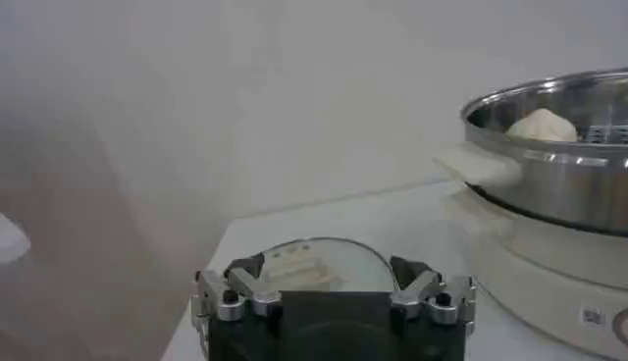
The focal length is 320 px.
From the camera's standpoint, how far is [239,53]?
2.027 feet

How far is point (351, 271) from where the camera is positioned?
506 millimetres

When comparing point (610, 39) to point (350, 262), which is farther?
point (610, 39)

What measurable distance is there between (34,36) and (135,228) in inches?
17.01

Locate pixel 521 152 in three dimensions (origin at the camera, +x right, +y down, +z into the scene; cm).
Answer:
(17.7, -2.4, 27.2)

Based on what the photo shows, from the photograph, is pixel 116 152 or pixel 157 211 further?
pixel 157 211

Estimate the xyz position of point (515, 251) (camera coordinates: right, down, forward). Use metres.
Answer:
(0.204, 0.071, 0.322)

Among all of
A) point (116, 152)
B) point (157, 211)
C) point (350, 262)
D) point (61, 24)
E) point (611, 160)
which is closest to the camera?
point (611, 160)

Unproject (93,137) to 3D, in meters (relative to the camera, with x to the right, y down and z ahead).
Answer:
(-0.465, -0.091, 0.685)

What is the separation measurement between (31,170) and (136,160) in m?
0.240

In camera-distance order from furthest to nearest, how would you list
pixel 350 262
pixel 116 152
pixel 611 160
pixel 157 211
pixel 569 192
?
pixel 157 211 > pixel 116 152 > pixel 350 262 > pixel 569 192 > pixel 611 160

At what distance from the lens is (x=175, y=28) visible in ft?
1.969

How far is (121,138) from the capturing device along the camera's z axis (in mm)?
686

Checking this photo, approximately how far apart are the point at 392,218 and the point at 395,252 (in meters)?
0.107

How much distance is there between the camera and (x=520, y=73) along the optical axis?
63.0cm

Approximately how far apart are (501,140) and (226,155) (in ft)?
1.790

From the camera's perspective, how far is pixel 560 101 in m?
0.433

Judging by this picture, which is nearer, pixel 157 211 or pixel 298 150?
pixel 298 150

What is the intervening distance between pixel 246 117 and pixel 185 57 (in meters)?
0.159

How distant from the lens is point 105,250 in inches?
31.60

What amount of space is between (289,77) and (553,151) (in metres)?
0.484

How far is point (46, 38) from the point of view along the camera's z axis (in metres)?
0.608

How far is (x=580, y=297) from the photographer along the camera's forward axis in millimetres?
288
